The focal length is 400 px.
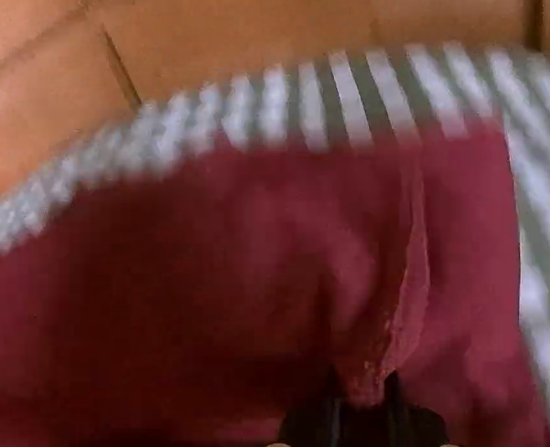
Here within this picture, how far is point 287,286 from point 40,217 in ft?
0.90

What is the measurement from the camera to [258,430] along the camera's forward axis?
0.386ft

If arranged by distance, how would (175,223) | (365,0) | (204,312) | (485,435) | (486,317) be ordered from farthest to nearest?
(365,0), (175,223), (204,312), (486,317), (485,435)

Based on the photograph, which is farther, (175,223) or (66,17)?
(66,17)

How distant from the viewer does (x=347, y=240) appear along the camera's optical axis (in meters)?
0.15

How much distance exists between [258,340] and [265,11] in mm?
279

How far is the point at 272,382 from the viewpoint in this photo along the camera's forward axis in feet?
0.42

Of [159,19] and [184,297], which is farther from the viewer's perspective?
[159,19]

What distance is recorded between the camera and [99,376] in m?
0.15

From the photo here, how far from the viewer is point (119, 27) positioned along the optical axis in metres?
0.32

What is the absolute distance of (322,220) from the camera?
159 mm

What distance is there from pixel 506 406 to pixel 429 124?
0.17 metres

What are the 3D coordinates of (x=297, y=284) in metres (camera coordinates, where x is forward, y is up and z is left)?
(0.146, -0.023, -0.008)

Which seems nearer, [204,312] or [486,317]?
[486,317]

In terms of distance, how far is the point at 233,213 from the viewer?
18.1cm

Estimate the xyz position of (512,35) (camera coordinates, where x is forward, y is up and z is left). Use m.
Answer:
(0.290, 0.185, -0.205)

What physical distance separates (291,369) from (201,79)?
29.9 centimetres

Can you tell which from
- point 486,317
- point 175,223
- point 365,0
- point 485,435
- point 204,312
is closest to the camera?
point 485,435

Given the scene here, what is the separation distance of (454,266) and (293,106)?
0.19 m

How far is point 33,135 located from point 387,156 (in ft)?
1.35

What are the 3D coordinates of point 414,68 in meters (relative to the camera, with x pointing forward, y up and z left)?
(0.262, 0.116, -0.096)

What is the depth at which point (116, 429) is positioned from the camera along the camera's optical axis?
135 mm

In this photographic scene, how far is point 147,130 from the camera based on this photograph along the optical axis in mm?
321
